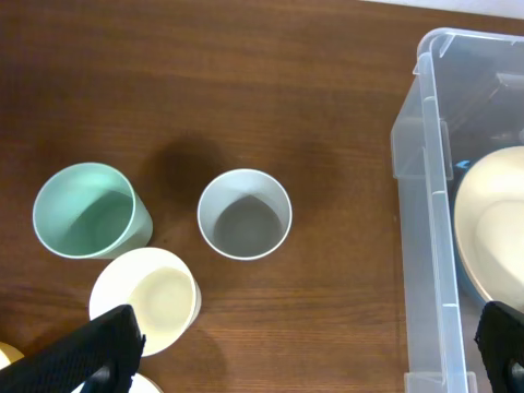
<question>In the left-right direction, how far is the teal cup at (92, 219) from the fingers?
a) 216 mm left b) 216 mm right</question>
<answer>a)</answer>
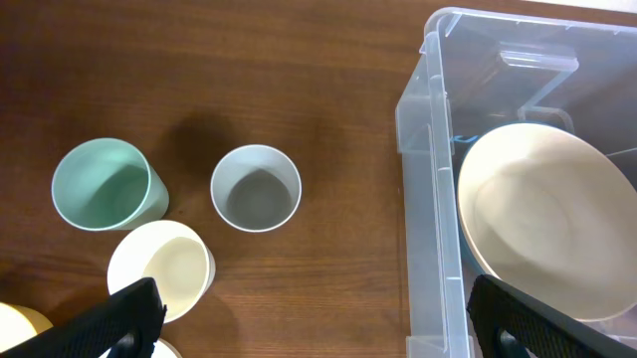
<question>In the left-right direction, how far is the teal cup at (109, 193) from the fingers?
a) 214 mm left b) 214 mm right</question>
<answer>a)</answer>
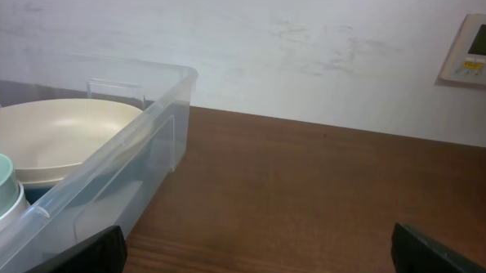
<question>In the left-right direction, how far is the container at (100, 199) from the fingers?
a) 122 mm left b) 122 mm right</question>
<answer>a)</answer>
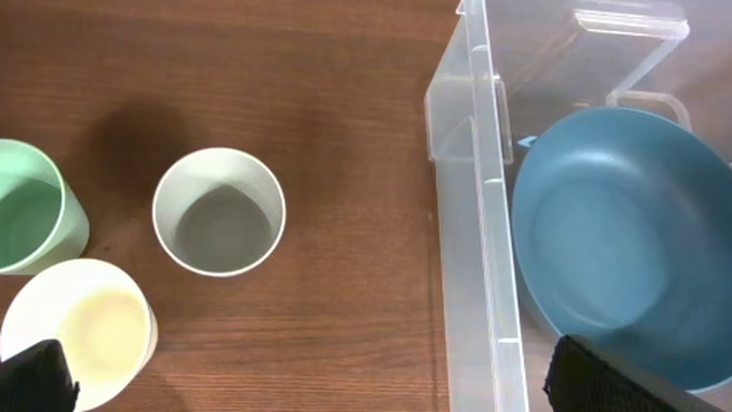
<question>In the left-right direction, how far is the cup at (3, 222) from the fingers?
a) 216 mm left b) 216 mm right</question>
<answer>a)</answer>
